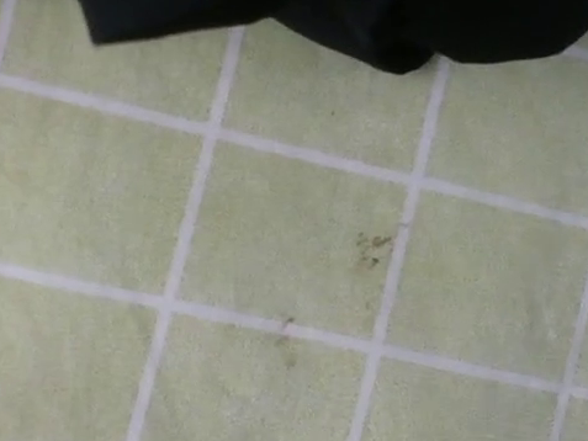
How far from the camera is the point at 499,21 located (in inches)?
7.54

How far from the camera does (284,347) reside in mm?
253

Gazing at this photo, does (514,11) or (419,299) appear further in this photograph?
(419,299)

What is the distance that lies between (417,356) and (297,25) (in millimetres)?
79

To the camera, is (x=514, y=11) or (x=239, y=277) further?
(x=239, y=277)

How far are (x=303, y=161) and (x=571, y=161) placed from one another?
6.3cm

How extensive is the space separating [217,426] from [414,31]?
0.102 metres

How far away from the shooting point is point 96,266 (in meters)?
0.251

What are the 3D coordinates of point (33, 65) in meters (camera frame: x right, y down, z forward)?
(-0.055, -0.033, 0.250)

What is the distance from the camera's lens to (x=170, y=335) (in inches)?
9.91

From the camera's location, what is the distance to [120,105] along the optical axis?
25.1 centimetres

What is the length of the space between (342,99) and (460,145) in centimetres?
2.9

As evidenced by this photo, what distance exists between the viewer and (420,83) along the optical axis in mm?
254

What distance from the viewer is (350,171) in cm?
25.4

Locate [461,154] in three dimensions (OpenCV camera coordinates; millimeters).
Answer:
(39, -15, 255)

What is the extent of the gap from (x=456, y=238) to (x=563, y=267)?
2.7 cm

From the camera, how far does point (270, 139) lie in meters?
0.253

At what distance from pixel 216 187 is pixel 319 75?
0.034 metres

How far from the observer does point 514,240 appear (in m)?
0.255

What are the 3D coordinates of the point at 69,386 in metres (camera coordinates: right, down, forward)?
(-0.048, 0.036, 0.250)

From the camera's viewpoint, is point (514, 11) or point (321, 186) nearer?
point (514, 11)
